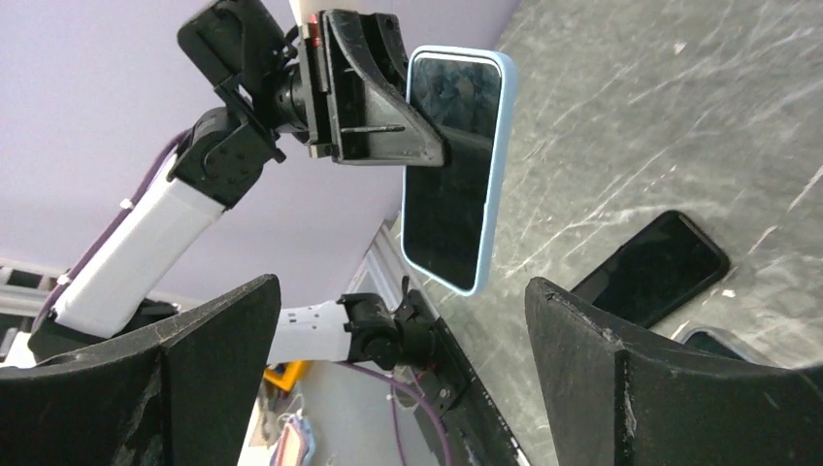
1. In the approach direction, what's the distance between the fingertips and the phone at pixel (451, 165)?
roughly 4.5 in
